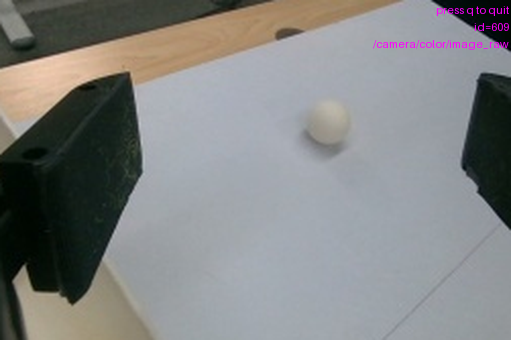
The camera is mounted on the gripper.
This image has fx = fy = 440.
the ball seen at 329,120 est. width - 4cm
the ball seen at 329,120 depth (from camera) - 39cm
